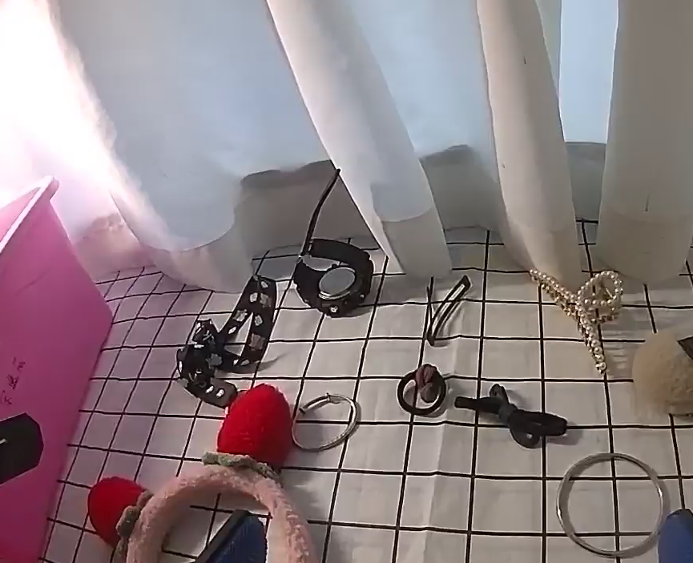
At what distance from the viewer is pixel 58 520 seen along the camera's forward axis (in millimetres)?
367

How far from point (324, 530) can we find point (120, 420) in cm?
24.7

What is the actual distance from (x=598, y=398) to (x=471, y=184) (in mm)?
233

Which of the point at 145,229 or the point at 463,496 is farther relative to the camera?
the point at 145,229

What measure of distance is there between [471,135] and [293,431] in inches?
11.46

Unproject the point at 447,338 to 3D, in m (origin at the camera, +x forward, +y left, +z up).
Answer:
(0.385, -0.080, -0.045)

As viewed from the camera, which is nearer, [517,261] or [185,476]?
[185,476]

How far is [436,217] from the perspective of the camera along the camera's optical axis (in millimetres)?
404

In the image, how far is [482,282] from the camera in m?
0.418

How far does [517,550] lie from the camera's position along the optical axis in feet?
0.822

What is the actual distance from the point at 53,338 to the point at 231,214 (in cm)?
21.5

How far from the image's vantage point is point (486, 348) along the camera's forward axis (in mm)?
367

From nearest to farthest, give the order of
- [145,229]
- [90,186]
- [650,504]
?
1. [650,504]
2. [145,229]
3. [90,186]

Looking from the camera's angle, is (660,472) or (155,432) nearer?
(660,472)

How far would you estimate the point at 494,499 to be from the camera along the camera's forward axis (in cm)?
27.9

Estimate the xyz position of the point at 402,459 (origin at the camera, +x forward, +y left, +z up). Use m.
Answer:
(0.319, -0.036, -0.121)

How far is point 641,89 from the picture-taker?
27.0 centimetres

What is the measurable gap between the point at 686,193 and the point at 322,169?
1.066 feet

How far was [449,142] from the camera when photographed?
43.0 centimetres

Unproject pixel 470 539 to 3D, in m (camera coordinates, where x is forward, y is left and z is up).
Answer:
(0.265, -0.072, -0.157)

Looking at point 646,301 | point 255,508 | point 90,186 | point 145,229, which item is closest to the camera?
point 255,508

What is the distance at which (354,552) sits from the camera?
0.920 feet

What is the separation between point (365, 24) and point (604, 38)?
0.194 m
